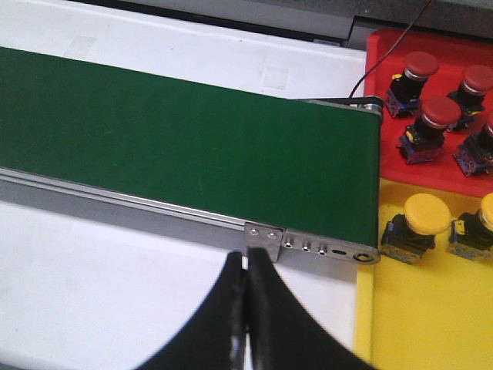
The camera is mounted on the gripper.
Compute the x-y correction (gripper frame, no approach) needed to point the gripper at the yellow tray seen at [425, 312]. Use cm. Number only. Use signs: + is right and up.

[16.0, -16.6]

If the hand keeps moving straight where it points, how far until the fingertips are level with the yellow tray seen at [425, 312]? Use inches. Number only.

7.3

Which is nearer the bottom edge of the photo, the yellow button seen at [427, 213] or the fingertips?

The fingertips.

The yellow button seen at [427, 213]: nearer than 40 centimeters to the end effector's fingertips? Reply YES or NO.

YES.

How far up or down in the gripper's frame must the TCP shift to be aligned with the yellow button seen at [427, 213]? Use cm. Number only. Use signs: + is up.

-6.9

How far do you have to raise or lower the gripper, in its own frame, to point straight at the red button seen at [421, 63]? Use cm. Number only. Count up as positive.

3.9

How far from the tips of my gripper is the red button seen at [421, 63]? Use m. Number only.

0.393

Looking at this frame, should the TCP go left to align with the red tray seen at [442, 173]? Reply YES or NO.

NO.

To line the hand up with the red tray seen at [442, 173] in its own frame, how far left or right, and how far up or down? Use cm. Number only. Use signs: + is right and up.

[21.8, -7.8]

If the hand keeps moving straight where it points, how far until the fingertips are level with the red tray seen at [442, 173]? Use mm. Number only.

308

